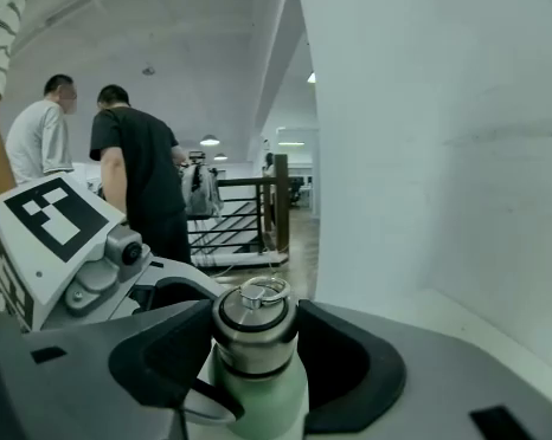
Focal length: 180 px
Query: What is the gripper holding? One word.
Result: Bottle
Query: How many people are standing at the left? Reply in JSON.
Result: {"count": 2}
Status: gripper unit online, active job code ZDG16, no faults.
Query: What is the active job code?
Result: The job code is ZDG16.
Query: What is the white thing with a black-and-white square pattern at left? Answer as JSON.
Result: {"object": "fiducial marker"}
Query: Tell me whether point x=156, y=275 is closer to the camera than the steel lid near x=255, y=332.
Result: Nope
